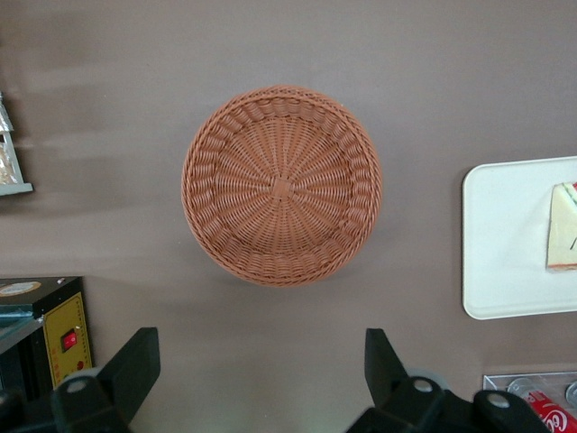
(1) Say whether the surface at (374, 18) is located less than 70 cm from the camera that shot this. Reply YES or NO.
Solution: YES
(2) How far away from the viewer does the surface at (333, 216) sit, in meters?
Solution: 0.560 m
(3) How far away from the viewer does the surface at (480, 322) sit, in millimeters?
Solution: 611 mm
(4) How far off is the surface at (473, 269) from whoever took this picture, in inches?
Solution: 23.2 in
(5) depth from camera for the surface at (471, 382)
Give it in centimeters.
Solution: 63.2 cm
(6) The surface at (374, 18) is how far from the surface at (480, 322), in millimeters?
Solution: 532 mm
